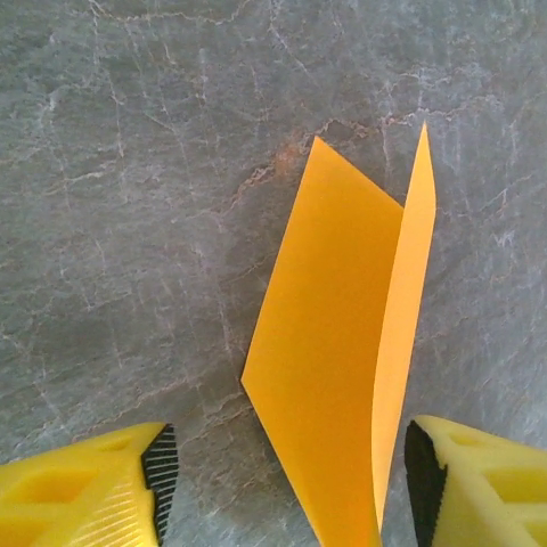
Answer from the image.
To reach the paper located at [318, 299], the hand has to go right.
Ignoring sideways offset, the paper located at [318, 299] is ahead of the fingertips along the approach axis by 74 mm.
